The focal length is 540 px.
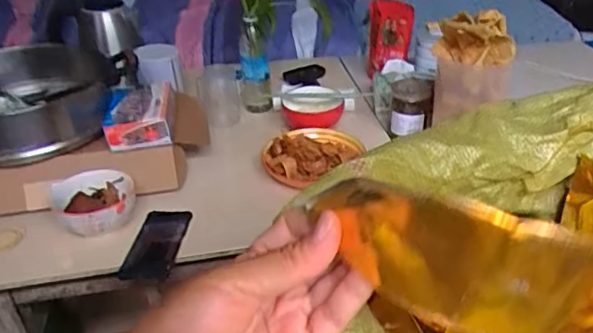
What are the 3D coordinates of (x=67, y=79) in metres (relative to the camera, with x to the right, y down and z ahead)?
(-0.466, -0.177, 1.166)

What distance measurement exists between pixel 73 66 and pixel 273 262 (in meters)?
1.018

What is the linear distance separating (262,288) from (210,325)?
0.028 m

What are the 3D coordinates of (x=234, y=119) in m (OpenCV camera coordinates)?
(-0.143, -0.108, 1.294)

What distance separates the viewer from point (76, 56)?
1128mm

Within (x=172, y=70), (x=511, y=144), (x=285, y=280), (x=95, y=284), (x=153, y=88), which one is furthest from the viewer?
(x=172, y=70)

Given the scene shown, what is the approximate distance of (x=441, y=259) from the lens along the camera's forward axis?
220mm

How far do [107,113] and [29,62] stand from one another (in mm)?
314

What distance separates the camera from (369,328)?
12.13 inches

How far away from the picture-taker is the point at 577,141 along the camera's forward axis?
495 millimetres

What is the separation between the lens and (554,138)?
462 millimetres

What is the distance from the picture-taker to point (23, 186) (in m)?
0.958

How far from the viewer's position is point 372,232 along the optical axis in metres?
0.237

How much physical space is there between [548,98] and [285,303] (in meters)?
0.375

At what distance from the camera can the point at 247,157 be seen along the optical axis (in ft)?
3.792

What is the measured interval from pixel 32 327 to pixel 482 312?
3.098 feet

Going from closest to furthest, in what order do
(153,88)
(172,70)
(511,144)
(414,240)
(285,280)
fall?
1. (414,240)
2. (285,280)
3. (511,144)
4. (153,88)
5. (172,70)

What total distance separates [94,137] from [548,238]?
89.7 cm

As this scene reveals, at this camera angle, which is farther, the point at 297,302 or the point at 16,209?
the point at 16,209

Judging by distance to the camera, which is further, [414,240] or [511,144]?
[511,144]

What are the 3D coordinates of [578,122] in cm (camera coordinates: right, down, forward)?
(25.9, -4.0, 47.8)

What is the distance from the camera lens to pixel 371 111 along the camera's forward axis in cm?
131.0

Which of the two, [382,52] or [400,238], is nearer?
[400,238]
